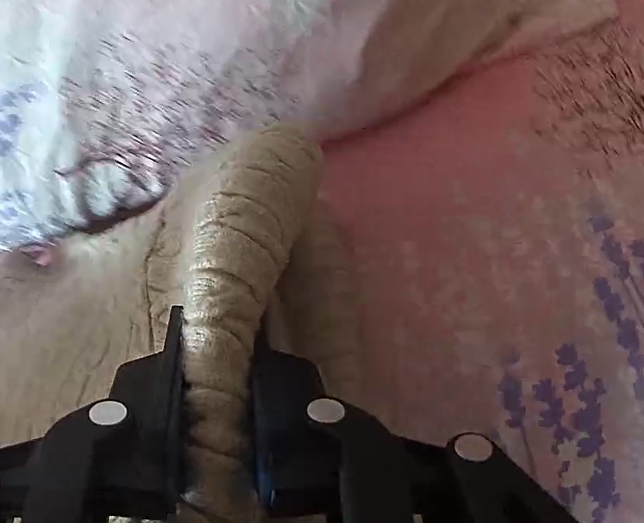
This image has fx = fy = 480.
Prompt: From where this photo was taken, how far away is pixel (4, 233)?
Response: Around 0.272 m.

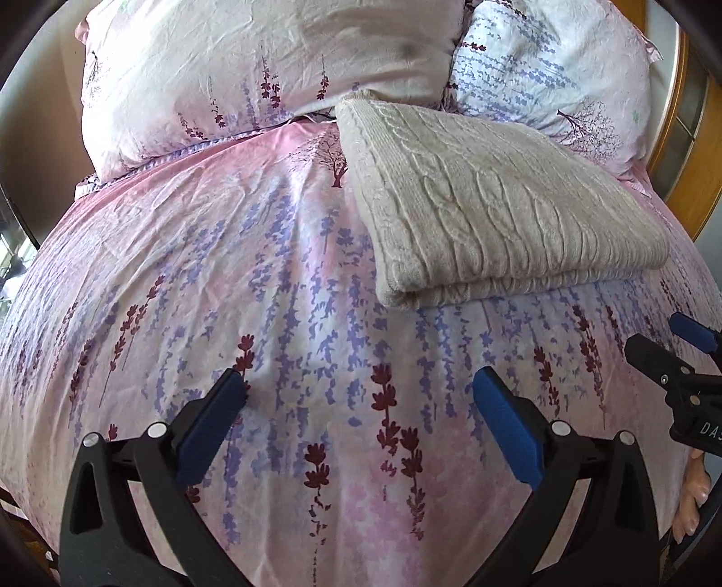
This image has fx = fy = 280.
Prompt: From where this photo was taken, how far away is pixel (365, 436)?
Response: Around 0.095 m.

